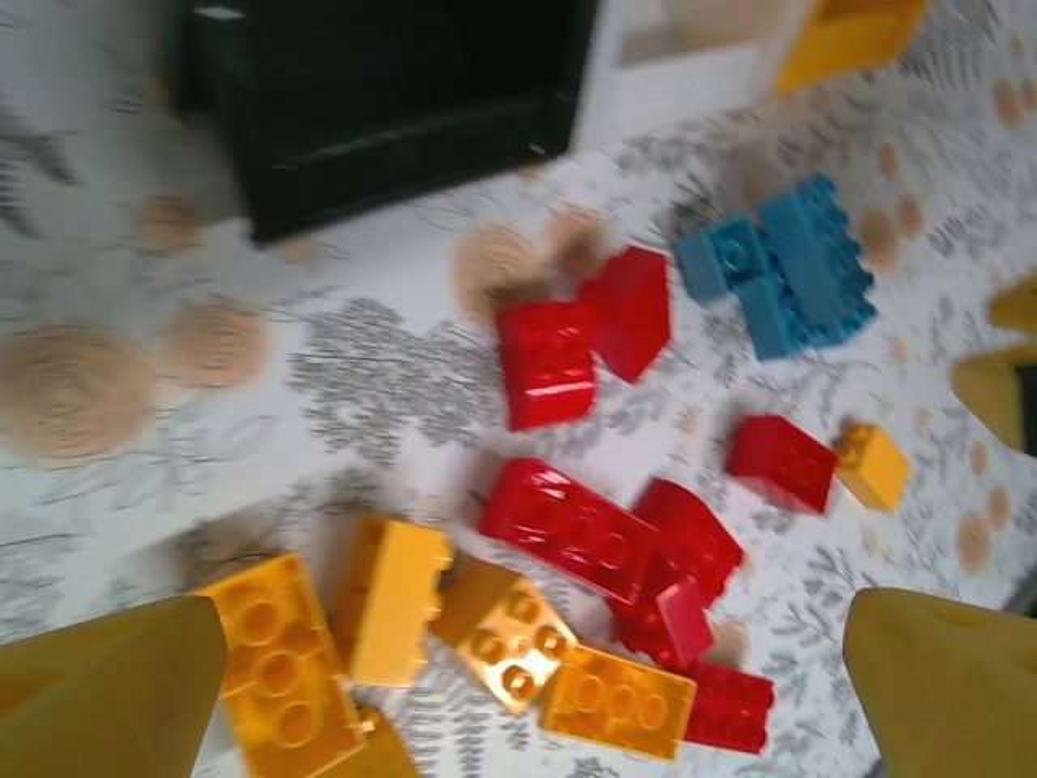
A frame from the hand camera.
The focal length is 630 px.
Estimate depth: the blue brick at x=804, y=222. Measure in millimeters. 282 mm.
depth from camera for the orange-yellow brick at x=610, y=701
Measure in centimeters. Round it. 23 cm.
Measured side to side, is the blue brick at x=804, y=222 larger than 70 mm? Nope.
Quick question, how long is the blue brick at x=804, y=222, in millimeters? 65 mm.
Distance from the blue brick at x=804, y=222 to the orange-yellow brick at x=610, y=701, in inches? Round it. 9 in.
